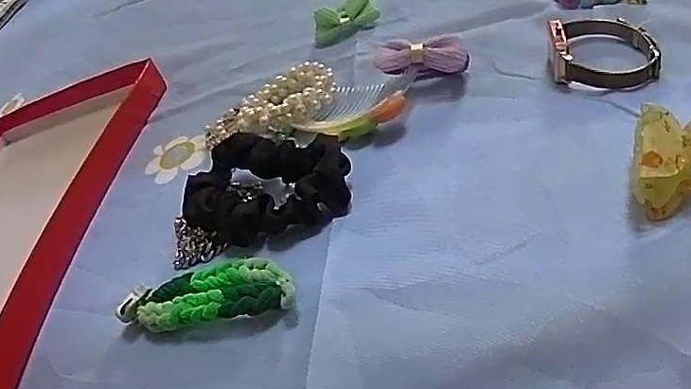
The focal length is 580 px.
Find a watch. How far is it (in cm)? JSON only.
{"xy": [602, 54], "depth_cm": 29.5}
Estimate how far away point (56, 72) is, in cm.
51.0
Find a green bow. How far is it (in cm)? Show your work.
Pixel: (346, 16)
Opposite edges: (314, 31), (376, 4)
Span in pixels = √((376 − 314)² + (31 − 4)²) = 68 px
Real span ≈ 4.5 cm
Depth = focal length × real span ÷ span in pixels = 580 × 4.5 ÷ 68 = 38.4 cm
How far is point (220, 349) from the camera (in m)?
0.225
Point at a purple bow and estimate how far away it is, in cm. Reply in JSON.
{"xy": [422, 57], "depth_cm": 29.3}
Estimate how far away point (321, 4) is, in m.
0.416
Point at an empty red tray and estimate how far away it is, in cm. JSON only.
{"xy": [86, 208], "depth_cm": 31.4}
